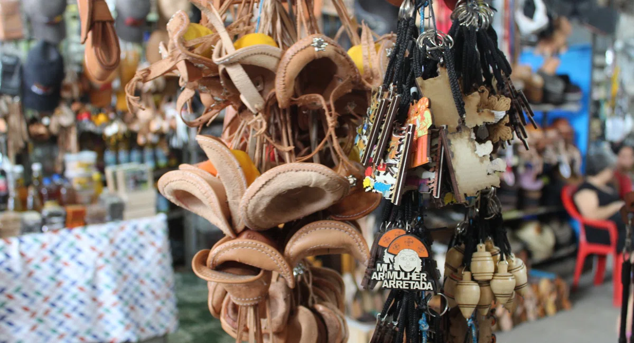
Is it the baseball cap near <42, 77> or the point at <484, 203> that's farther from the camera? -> The baseball cap near <42, 77>.
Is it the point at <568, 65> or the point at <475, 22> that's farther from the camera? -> The point at <568, 65>.
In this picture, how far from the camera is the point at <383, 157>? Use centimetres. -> 75.8 cm.
